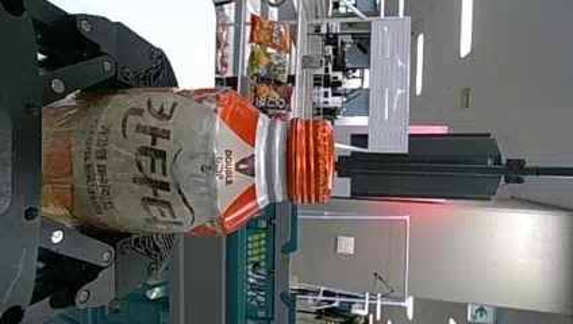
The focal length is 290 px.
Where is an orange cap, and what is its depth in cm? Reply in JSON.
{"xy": [311, 137], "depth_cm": 12.7}
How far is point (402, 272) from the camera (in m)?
2.162
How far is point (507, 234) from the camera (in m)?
2.012
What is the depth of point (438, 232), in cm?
209.9
